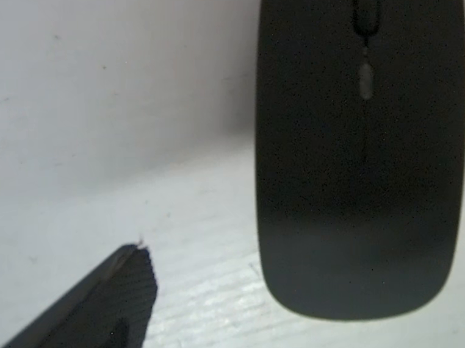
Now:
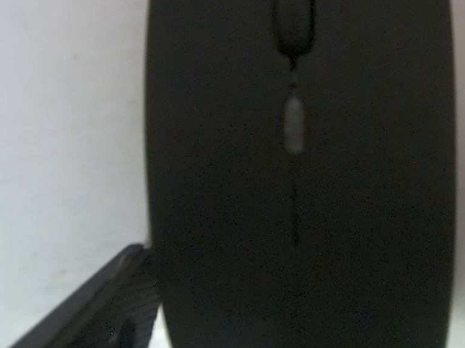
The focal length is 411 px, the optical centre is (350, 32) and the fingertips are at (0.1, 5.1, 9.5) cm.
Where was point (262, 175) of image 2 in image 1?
[342, 116]
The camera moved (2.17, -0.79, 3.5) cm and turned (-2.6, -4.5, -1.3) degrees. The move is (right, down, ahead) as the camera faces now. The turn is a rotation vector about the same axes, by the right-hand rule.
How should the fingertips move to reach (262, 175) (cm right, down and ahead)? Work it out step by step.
In image 1: (342, 116)
Lens distortion: small
Corrected for the turn = (342, 116) rotated by (2.6, 4.5, 1.3) degrees = (373, 97)
Disparity in x = 373 - 262 = 111 px
Pixels from centre = 373 - 350 = 23 px
Depth = (focal length · move right - pixels from centre · move ahead) / disparity = (411 · 2.17 - 23 · 3.5) / 111 = (891.87 - 80.5) / 111 = 811.37 / 111 = 7.3 cm
Right of the camera ≈ -1.6 cm
Down from the camera ≈ 2.4 cm
From the fingertips = (right, down, depth) - fingertips = (-1.6, 2.4, 7.3) - (0.1, 5.1, 9.5) = (-1.7, -2.7, -2.2) cm
Would closing now pinch that exact spot? no
